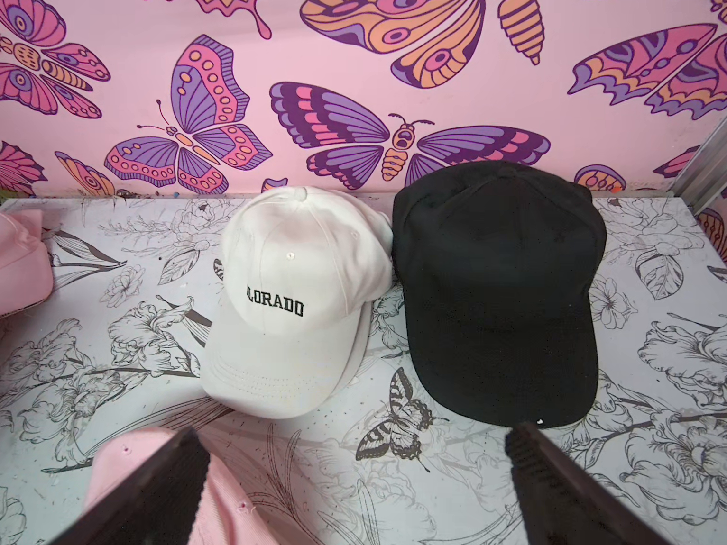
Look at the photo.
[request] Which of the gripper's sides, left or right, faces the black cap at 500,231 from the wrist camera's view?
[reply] right
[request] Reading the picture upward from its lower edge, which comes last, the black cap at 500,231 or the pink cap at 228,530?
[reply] the black cap
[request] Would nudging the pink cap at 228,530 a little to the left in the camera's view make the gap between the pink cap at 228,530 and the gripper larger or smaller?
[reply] larger
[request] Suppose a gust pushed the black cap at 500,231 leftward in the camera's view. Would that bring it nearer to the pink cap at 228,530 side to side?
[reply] yes
